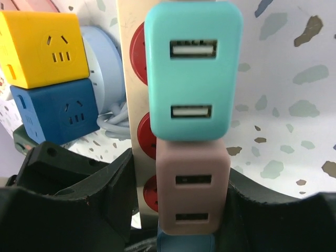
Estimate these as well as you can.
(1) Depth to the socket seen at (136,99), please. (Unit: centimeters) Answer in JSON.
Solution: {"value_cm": 11.1}
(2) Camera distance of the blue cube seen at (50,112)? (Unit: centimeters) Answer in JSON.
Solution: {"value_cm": 18.9}
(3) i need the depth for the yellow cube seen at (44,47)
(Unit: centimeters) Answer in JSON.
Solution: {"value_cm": 17.3}
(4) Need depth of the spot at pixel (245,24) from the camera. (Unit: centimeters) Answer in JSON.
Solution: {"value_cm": 14.9}
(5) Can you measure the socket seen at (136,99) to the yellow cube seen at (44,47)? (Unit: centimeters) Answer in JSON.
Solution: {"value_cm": 12.1}
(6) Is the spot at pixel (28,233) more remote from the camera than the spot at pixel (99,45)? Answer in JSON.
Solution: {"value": false}
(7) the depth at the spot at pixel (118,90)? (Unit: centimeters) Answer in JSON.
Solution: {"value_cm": 22.1}
